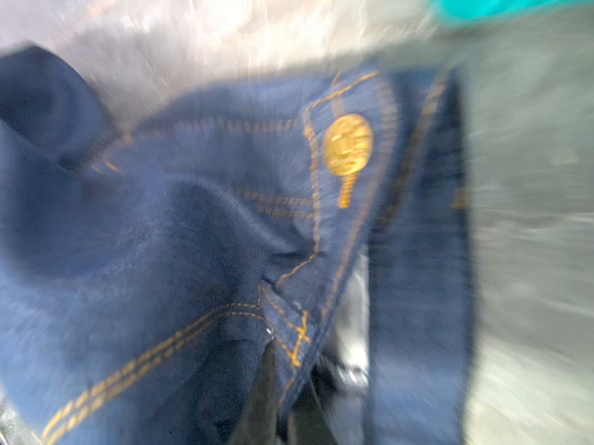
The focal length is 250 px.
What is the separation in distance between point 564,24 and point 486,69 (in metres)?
0.026

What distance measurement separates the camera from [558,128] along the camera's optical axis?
10.2 cm

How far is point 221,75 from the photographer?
0.159 m

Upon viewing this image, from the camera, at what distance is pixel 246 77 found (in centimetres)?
15.1

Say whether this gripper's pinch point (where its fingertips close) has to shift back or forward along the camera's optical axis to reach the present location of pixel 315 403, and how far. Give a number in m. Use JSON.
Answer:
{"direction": "back", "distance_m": 0.029}

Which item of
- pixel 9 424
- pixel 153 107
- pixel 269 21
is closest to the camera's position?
pixel 269 21

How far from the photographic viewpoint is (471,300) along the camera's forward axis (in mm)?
115

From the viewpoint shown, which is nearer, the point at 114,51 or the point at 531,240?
the point at 531,240

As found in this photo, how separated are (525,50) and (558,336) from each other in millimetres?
106

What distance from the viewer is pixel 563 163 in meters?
0.102

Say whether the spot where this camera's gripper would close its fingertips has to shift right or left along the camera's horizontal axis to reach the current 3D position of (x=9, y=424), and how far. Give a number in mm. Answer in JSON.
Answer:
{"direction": "left", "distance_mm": 403}

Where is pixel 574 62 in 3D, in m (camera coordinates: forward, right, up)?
(0.100, 0.103, 0.056)

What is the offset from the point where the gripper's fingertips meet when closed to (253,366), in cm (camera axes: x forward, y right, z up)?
(3.7, -1.5, -2.3)

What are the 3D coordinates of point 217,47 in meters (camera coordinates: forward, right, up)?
(0.159, -0.053, 0.109)

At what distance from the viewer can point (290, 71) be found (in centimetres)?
14.0

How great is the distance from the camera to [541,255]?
0.106m

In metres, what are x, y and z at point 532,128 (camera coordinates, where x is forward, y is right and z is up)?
(0.105, 0.093, 0.035)

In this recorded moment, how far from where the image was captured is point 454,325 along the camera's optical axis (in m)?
0.114

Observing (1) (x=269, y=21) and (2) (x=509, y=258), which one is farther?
(1) (x=269, y=21)

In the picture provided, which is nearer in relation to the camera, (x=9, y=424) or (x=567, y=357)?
(x=567, y=357)

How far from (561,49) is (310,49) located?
103 millimetres

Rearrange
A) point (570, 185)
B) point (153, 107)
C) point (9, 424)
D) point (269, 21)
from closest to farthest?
1. point (570, 185)
2. point (269, 21)
3. point (153, 107)
4. point (9, 424)

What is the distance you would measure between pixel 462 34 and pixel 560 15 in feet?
0.101

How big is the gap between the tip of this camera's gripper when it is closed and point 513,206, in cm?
11.1

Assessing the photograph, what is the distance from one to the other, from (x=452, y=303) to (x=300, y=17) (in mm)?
157

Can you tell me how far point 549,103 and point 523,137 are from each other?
0.045ft

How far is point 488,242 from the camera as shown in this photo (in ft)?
0.367
